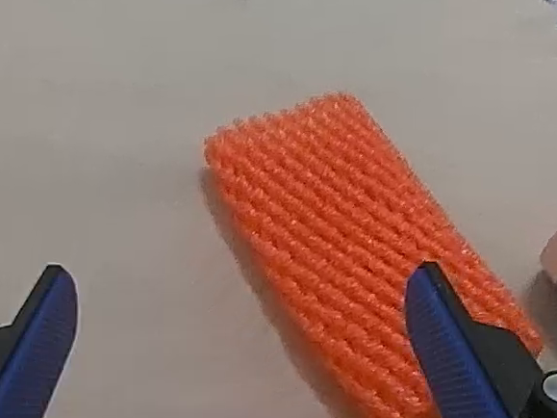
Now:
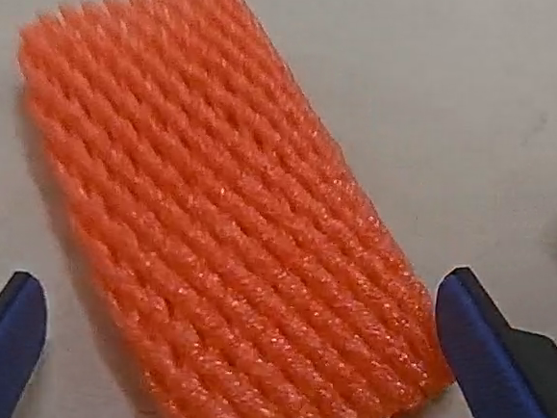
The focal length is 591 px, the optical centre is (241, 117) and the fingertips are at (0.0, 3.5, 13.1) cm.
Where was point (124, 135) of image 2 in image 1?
[297, 209]
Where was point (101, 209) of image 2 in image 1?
[289, 260]
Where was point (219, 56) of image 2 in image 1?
[356, 152]
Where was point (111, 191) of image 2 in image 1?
[294, 247]
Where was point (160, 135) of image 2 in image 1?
[322, 207]
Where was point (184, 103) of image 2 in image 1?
[336, 185]
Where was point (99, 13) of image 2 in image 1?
[263, 125]
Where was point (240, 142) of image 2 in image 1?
[377, 208]
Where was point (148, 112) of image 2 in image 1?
[312, 192]
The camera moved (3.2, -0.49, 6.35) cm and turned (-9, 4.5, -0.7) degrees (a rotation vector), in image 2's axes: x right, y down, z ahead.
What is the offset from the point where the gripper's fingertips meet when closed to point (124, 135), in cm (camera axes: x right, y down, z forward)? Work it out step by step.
Match in image 1: (297, 209)
Lens distortion: small
Without the rotation = (297, 209) rotated by (9, -4.5, 0.7) degrees = (249, 116)
Disparity in x = 249 - 124 = 125 px
Pixels from centre = 249 - 241 = 8 px
Depth = (focal length · move right - pixels from centre · move ahead) / disparity = (591 · 3.2 - 8 · 6.35) / 125 = (1891.2 - 50.8) / 125 = 1840.4 / 125 = 14.7 cm
Right of the camera = (x - centre x) · depth / focal length = (124 - 241) · 14.7 / 591 = -2.9 cm
Down from the camera = (y - centre y) · depth / focal length = (135 - 117) · 14.7 / 591 = 0.4 cm
Offset = (right, down, depth) - fingertips = (-2.9, 0.4, 14.7) - (0.0, 3.5, 13.1) = (-2.9, -3.1, 1.6) cm
Would the fingertips close on that exact spot? no
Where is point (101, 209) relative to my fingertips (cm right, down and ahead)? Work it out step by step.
Match in image 1: (289, 260)
Lens distortion: small
Without the rotation = (289, 260) rotated by (9, -4.5, 0.7) degrees = (241, 165)
Disparity in x = 241 - 101 = 140 px
Pixels from centre = 241 - 241 = 0 px
Depth = (focal length · move right - pixels from centre · move ahead) / disparity = (591 · 3.2 - 0 · 6.35) / 140 = (1891.2 - 0) / 140 = 1891.2 / 140 = 13.5 cm
Right of the camera = (x - centre x) · depth / focal length = (101 - 241) · 13.5 / 591 = -3.2 cm
Down from the camera = (y - centre y) · depth / focal length = (209 - 117) · 13.5 / 591 = 2.1 cm
Offset = (right, down, depth) - fingertips = (-3.2, 2.1, 13.5) - (0.0, 3.5, 13.1) = (-3.2, -1.4, 0.4) cm
Would the fingertips close on that exact spot? maybe
